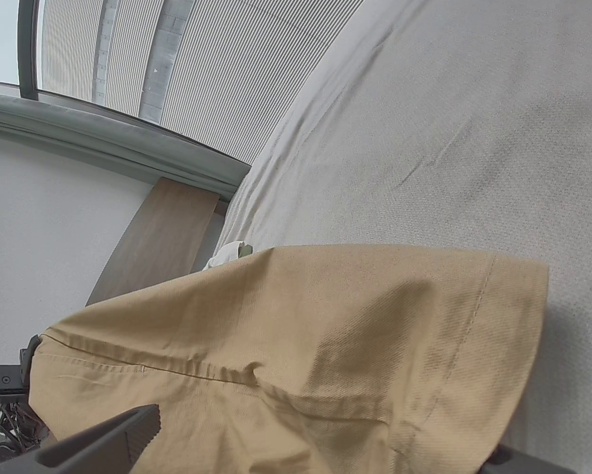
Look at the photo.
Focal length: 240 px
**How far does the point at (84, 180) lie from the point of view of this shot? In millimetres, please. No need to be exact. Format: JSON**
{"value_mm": 1159}

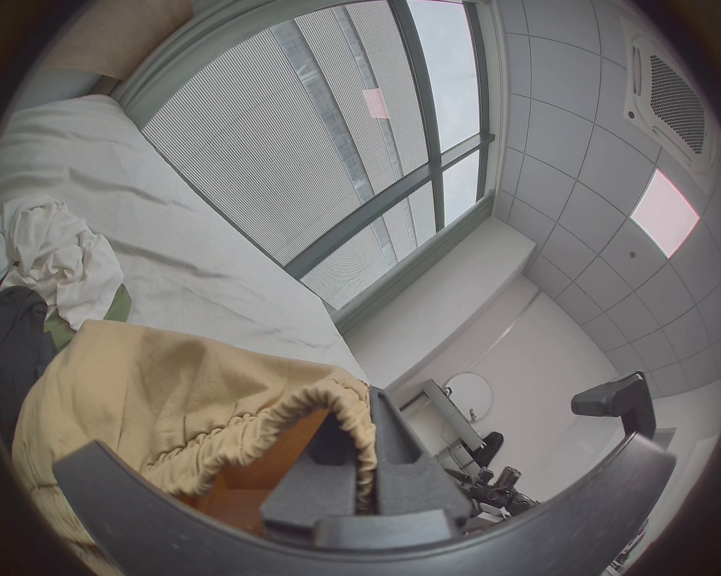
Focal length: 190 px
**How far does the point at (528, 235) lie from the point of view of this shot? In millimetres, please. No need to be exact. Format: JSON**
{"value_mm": 2039}

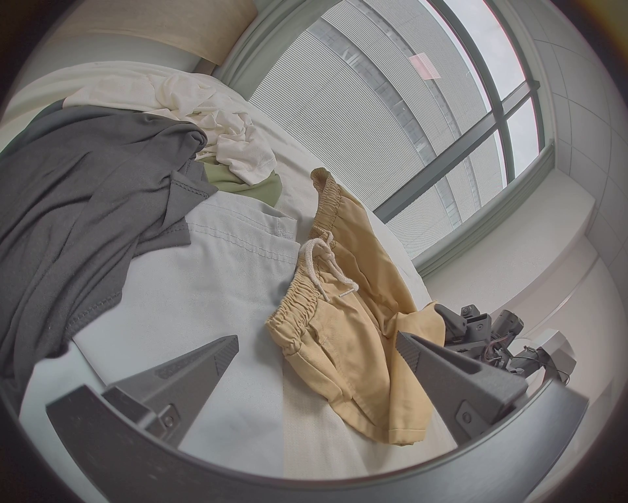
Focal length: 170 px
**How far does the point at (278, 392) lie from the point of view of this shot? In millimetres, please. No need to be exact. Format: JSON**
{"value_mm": 99}

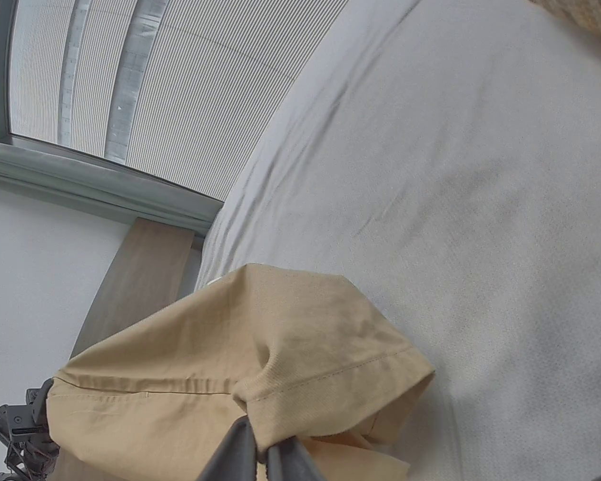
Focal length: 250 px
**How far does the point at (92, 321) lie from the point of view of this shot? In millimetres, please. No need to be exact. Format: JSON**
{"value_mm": 818}

